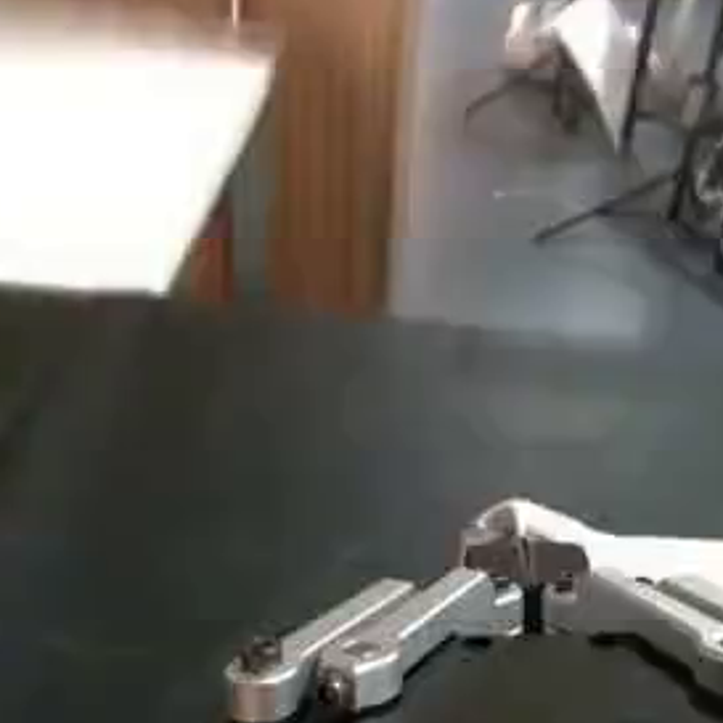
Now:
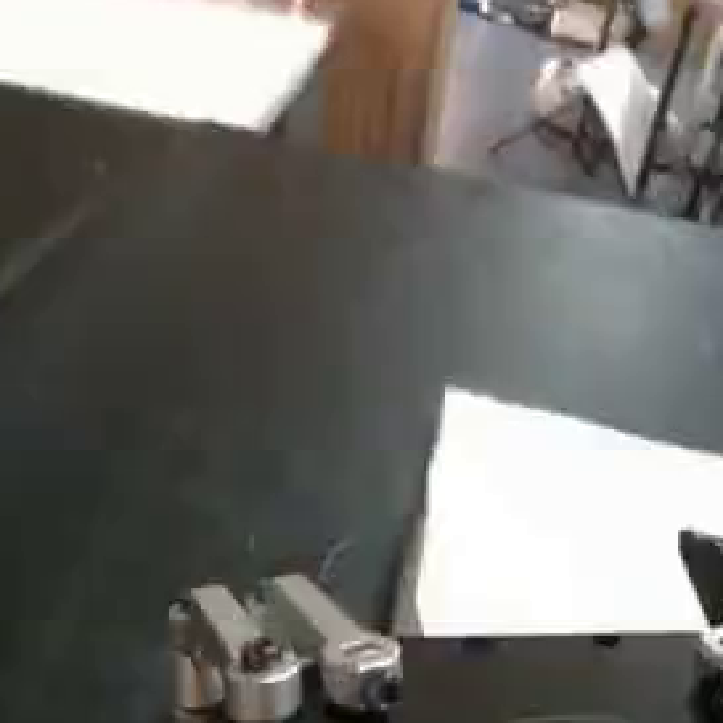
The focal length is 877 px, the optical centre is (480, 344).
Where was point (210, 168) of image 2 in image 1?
[121, 386]
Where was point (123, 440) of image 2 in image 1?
out of view
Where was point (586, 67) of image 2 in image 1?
[559, 15]
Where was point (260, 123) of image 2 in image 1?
[193, 254]
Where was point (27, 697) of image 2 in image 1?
out of view
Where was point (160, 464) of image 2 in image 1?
out of view
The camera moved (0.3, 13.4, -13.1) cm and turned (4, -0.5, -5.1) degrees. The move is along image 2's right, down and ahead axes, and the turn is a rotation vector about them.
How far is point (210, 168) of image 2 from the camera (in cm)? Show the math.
Match in image 1: (121, 386)
Lens distortion: small
Without the rotation = (121, 386) rotated by (-4, 0.5, 5.1) degrees = (123, 415)
Parallax in y = 415 - 168 = 247 px
Pixels from centre = 415 - 344 = 71 px
Depth = (focal length * move down - pixels from centre * move ahead) / parallax = (877 * 13.4 - 71 * (-13.1)) / 247 = (11751.8 - (-930.1)) / 247 = 12681.9 / 247 = 51.3 cm
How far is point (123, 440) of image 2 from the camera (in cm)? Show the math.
Match in image 1: out of view, so can't triangulate
Depth ≈ 28.7 cm
